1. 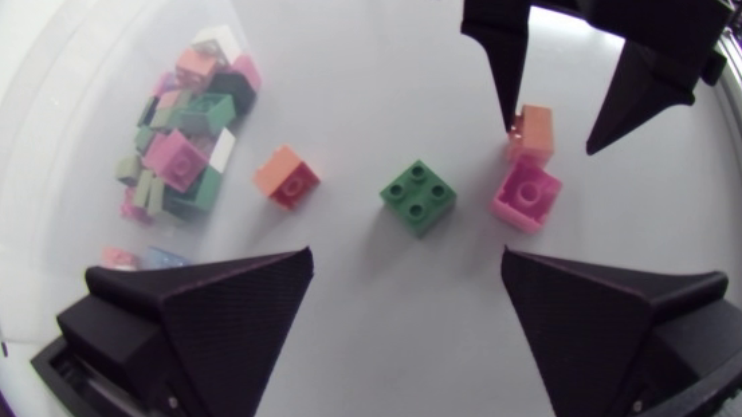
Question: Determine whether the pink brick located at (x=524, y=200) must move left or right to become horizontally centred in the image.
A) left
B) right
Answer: A

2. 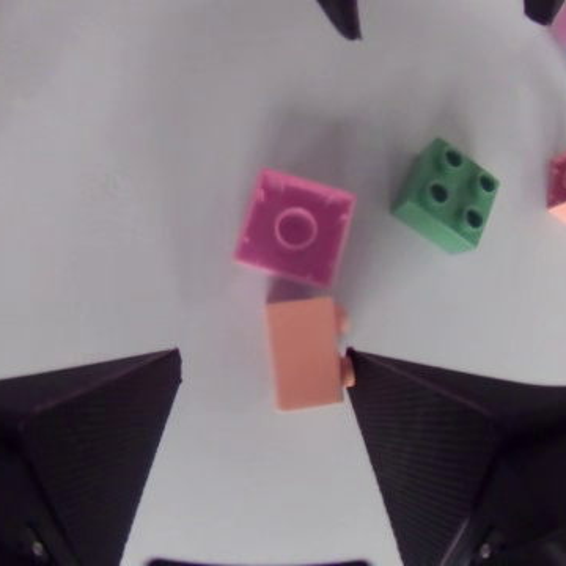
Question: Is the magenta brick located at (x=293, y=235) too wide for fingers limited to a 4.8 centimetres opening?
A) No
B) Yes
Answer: A

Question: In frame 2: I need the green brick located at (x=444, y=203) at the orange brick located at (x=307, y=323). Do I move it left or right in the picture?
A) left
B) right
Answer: A

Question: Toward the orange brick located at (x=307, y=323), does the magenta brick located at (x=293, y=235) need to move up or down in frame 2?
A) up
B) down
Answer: B

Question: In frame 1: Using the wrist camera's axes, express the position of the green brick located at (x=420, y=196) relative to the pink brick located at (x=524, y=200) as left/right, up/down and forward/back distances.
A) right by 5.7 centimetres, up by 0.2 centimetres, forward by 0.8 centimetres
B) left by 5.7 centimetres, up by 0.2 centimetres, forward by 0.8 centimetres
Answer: B

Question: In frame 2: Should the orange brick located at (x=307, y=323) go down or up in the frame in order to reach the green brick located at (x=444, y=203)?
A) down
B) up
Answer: B

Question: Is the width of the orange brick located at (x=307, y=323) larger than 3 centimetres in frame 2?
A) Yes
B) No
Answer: B

